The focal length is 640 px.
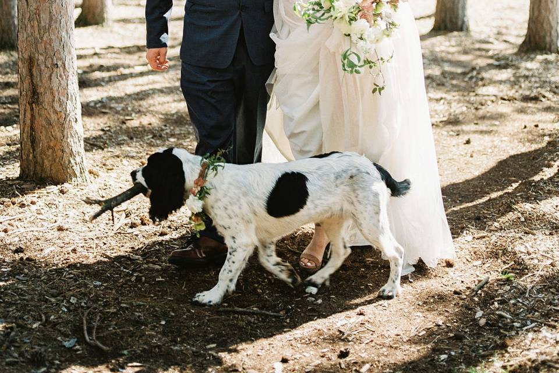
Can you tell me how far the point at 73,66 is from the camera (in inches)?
227

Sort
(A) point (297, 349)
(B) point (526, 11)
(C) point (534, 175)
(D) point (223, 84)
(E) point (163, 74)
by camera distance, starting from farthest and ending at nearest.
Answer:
(B) point (526, 11) → (E) point (163, 74) → (C) point (534, 175) → (D) point (223, 84) → (A) point (297, 349)

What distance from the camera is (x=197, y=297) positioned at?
4.29 meters

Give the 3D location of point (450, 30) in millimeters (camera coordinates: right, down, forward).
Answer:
(3744, -3413, 14109)

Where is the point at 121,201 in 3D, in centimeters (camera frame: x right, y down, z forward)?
(-101, 10, 412)

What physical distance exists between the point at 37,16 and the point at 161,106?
3478 millimetres

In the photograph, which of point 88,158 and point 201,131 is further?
point 88,158

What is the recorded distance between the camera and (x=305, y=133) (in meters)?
4.84

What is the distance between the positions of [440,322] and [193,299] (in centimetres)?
161

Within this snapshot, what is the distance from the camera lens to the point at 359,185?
4.26 m

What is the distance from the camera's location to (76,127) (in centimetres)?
582

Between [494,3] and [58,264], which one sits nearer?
[58,264]

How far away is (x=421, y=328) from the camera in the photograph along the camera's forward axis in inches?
159

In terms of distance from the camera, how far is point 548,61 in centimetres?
1155

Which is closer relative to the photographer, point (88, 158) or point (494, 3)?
point (88, 158)

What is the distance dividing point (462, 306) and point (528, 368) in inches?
35.1

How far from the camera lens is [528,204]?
579 centimetres

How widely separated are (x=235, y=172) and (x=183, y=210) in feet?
5.69

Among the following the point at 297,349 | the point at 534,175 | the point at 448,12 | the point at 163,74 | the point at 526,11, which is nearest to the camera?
the point at 297,349

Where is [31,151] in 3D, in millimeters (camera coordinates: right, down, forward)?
(-2234, -317, 5793)

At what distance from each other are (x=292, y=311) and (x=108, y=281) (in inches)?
51.8

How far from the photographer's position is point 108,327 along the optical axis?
12.8 ft

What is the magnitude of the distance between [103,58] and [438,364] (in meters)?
8.92
